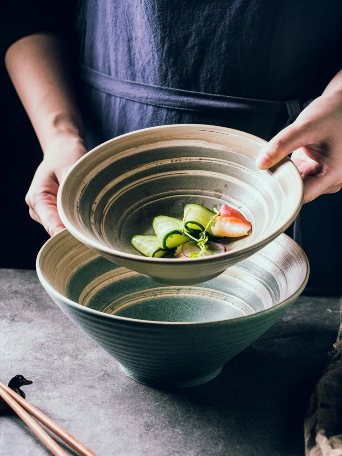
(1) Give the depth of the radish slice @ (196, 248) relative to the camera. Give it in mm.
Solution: 618 millimeters
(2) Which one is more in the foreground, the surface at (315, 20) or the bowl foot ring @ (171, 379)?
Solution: the bowl foot ring @ (171, 379)
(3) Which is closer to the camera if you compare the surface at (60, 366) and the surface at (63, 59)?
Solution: the surface at (60, 366)
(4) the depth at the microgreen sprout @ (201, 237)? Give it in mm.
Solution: 622 millimeters
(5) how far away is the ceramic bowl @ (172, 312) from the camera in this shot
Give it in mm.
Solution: 657 millimeters
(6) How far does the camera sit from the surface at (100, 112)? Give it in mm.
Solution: 803 millimeters
